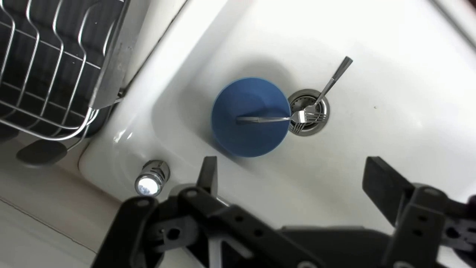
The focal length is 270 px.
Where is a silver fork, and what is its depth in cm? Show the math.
Position in the image: (301, 116)
Edge pixels: (241, 122), (325, 114)
Apparent size = √((325 − 241)² + (122 − 114)²) = 84 px
Physical size ≈ 20.2 cm
Distance from the camera = focal length × physical size ÷ apparent size = 270 × 20.2 ÷ 84 = 64.9 cm
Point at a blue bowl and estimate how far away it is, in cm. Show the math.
Position in the image: (251, 98)
Edge pixels: (250, 77), (250, 156)
Apparent size = 156 − 77 = 79 px
Physical size ≈ 17.5 cm
Distance from the camera = focal length × physical size ÷ apparent size = 270 × 17.5 ÷ 79 = 59.8 cm
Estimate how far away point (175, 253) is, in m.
0.466
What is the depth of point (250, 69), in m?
0.612
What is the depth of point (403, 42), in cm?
52.7
